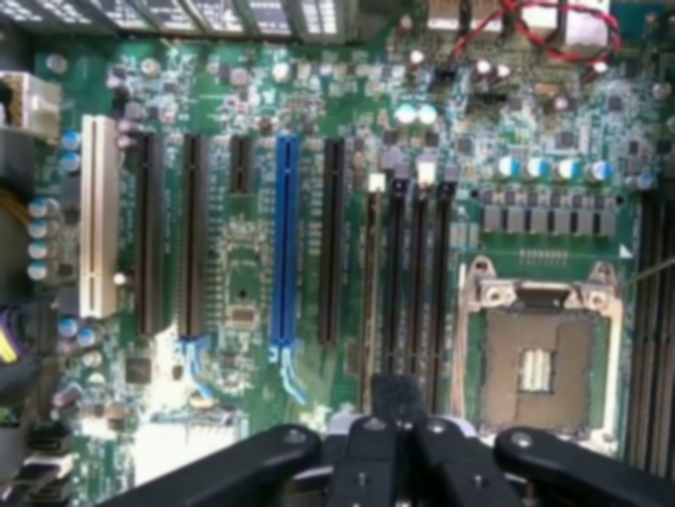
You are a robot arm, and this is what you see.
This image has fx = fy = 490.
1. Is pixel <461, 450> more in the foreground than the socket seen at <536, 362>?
Yes
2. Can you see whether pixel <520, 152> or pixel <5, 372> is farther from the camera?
Pixel <520, 152>
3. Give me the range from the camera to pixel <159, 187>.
22 centimetres
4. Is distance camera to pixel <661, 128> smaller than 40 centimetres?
Yes
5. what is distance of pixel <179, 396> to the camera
23 centimetres
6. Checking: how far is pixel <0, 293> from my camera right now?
21 centimetres
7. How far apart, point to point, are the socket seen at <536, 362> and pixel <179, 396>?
16 centimetres
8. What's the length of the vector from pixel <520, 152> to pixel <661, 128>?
7 centimetres
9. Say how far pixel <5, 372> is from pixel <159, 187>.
9 centimetres
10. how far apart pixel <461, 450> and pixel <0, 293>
21 centimetres
